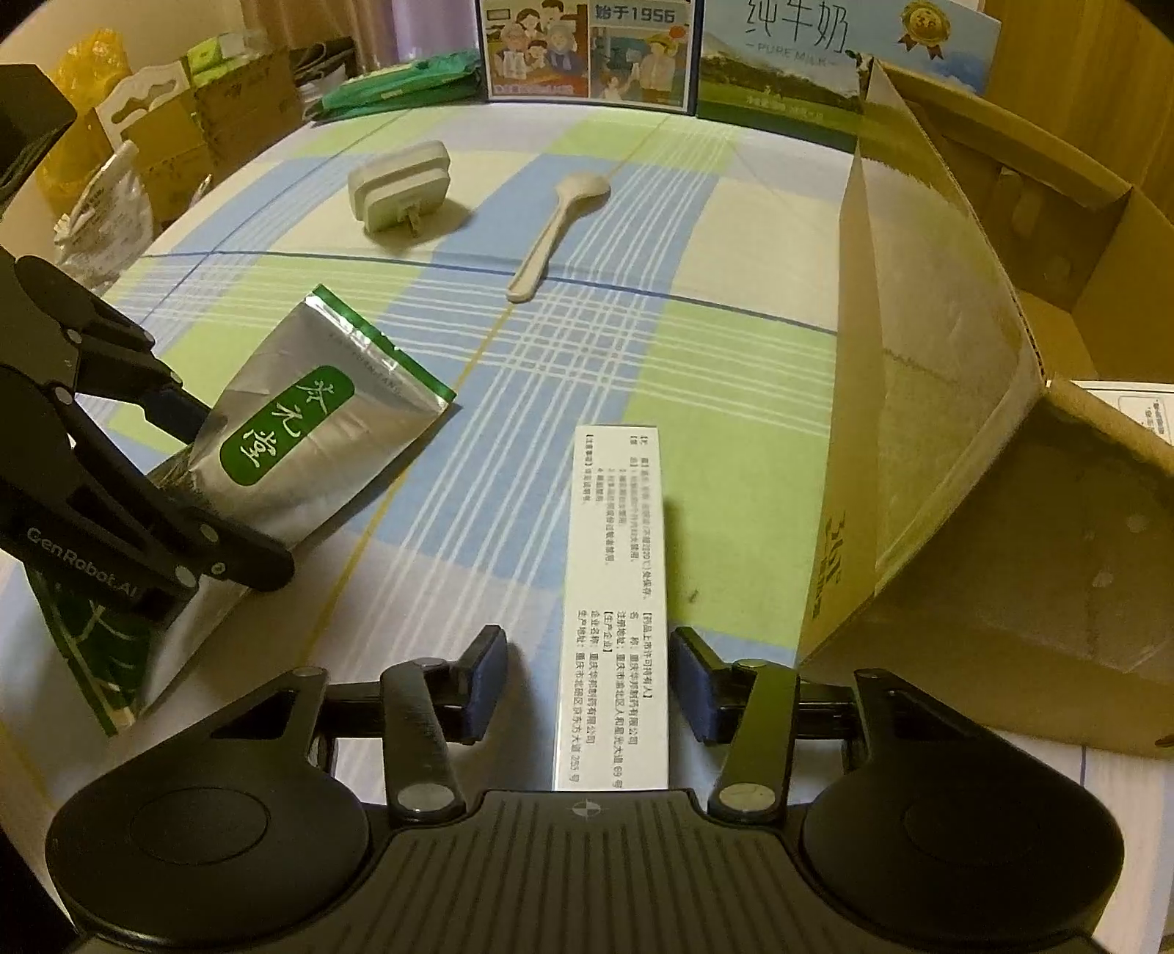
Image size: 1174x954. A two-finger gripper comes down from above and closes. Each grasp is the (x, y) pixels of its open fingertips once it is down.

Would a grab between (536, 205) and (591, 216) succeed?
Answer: Yes

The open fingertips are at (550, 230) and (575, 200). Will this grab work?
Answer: No

